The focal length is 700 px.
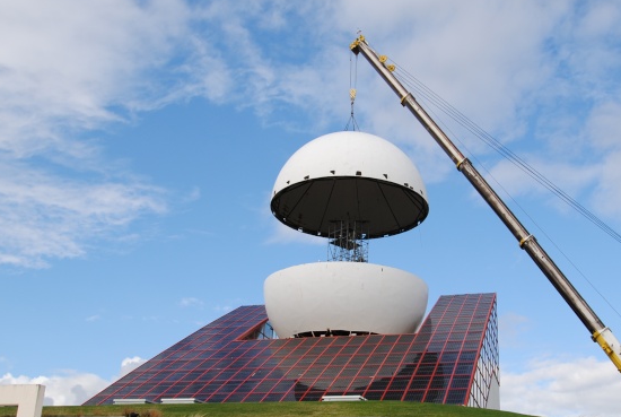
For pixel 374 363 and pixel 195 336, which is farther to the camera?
pixel 195 336

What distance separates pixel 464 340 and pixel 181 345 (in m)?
15.8

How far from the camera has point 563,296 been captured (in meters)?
21.2

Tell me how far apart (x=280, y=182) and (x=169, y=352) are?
10834 mm

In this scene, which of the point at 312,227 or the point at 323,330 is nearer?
the point at 323,330

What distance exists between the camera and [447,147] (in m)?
25.6

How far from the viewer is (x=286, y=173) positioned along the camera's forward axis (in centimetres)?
3855

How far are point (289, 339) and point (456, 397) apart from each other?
12392 millimetres

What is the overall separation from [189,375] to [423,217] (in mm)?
16594

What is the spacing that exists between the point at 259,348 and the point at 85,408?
1242cm

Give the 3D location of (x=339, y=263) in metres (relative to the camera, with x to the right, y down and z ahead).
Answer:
(1.45, 2.79, 35.16)

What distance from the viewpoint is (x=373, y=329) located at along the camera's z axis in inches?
1381

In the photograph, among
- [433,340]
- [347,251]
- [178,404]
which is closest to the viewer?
[178,404]

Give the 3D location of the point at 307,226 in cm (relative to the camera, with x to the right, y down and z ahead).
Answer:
(-16, 113, 4326)

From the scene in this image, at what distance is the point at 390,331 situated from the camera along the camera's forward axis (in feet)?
116

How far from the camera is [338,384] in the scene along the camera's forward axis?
1093 inches

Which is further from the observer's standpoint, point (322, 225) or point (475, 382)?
point (322, 225)

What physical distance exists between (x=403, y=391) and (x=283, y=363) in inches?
286

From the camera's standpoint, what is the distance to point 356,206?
136 feet

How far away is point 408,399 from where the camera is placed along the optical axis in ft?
83.5

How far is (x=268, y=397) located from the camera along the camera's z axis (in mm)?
27358

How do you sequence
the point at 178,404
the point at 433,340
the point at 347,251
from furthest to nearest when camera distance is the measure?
1. the point at 347,251
2. the point at 433,340
3. the point at 178,404

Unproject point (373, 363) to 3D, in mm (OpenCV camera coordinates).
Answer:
(2697, 6663, 29931)
